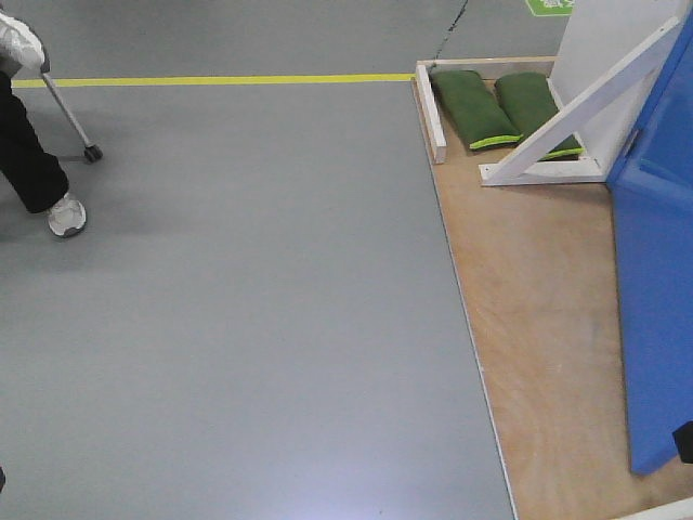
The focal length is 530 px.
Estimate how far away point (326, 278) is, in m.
1.601
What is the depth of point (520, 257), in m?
1.633
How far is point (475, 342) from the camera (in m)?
1.445
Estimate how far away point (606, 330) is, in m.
1.450
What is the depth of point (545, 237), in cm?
168.7
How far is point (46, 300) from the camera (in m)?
1.581
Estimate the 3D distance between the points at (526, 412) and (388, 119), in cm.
125.7
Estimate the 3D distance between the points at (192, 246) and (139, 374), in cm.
44.1
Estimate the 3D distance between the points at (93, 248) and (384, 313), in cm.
96.5
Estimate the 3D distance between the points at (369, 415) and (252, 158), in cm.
106.3
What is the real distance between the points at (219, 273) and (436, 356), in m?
0.696
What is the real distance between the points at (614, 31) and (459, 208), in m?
0.736
